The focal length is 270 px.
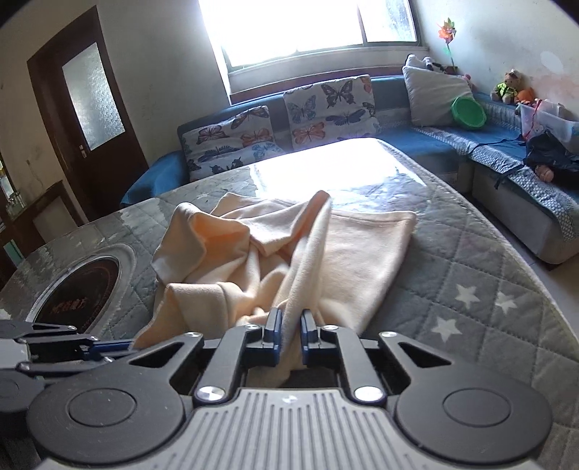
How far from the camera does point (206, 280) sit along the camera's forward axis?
0.233 meters

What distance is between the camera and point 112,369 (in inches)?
2.14

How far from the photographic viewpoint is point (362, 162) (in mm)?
429

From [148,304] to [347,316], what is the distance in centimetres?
21.6

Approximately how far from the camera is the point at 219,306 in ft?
0.512

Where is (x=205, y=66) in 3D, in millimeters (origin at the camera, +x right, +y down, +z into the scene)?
(-601, -1308, 1516)

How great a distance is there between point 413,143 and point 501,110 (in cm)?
83.0

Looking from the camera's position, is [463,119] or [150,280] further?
[463,119]

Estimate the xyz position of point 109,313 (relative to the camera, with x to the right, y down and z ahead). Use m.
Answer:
(-0.224, 0.079, 0.272)

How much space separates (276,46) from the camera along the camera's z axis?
6.619 ft

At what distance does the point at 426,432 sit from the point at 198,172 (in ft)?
5.432

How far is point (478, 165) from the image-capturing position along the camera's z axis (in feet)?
3.752

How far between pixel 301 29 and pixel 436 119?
5.147 feet

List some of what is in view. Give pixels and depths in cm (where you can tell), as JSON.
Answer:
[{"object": "grey quilted cover", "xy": [470, 260], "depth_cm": 20.5}, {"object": "cream garment", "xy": [308, 250]}, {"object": "dark round cooktop", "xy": [80, 293], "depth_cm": 33.2}]

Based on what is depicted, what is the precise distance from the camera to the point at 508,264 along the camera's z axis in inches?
7.37

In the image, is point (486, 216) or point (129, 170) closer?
point (486, 216)

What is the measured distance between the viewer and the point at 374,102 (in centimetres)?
160.3

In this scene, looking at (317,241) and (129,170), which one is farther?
(129,170)
